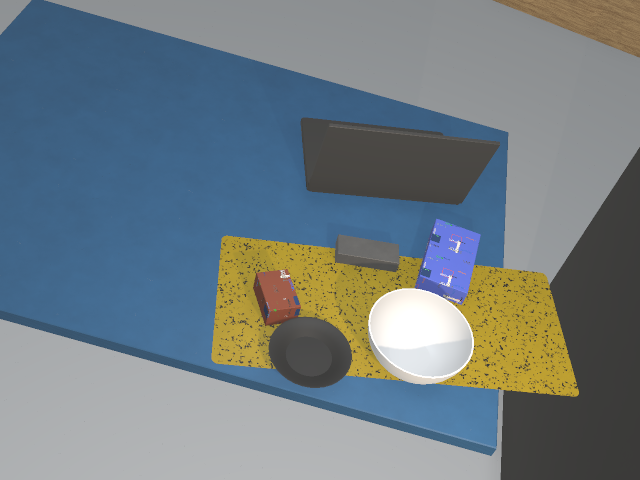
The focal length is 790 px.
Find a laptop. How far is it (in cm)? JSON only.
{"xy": [391, 161], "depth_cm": 157.3}
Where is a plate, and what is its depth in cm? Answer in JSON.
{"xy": [310, 352], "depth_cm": 137.8}
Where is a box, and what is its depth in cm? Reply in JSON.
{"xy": [367, 253], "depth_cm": 153.1}
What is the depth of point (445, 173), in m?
1.61
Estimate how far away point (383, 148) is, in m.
1.53
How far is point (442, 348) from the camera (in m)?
1.43
